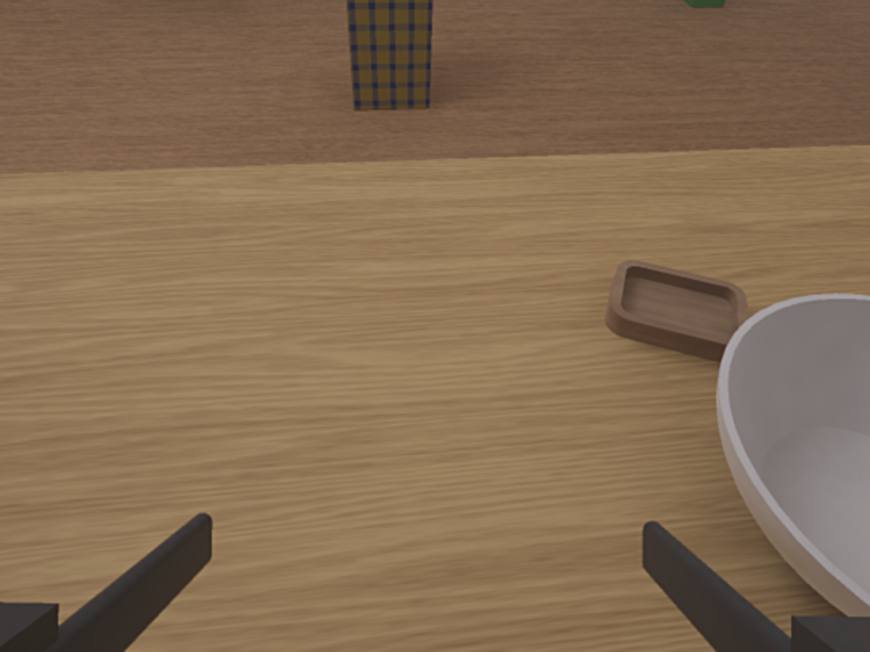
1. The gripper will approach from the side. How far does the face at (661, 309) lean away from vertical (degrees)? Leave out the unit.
90
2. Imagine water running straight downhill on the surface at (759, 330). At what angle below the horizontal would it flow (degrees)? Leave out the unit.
73
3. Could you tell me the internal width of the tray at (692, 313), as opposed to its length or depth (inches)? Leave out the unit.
1.6
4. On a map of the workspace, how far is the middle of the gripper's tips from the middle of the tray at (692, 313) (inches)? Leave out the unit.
8.7
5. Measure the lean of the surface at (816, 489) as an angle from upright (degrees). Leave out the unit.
90
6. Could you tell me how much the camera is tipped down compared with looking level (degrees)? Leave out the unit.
46
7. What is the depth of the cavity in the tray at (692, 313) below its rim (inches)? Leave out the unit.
0.3
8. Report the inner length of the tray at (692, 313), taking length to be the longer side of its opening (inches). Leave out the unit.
2.4
